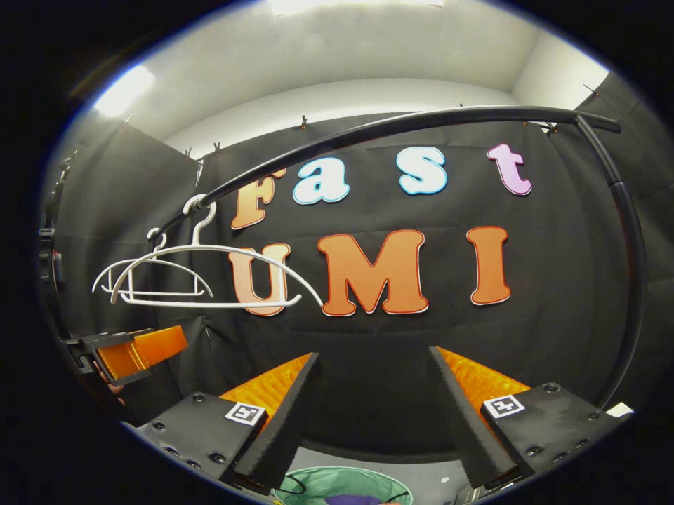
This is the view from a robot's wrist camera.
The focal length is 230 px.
the surface at <271, 217> vs the surface at <203, 158> nearer ... surface at <271, 217>
the surface at <189, 251> distance from viewpoint (centimeters) ... 99.5
depth to the surface at <409, 323> (centimeters) ... 75.3
